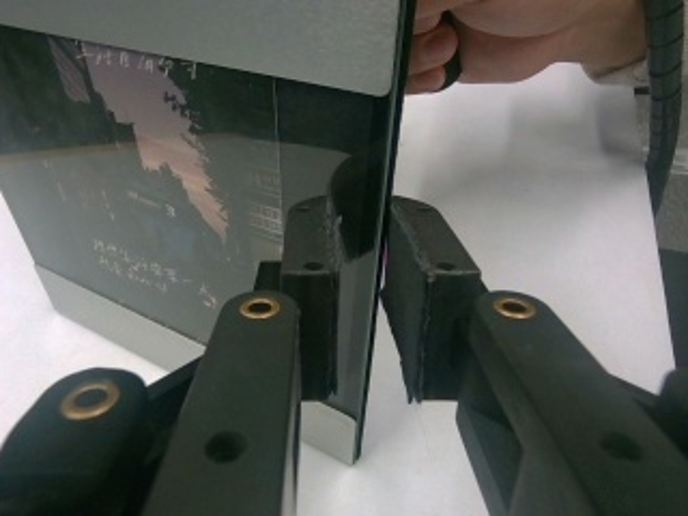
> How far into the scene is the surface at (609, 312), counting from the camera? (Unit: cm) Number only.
19.5
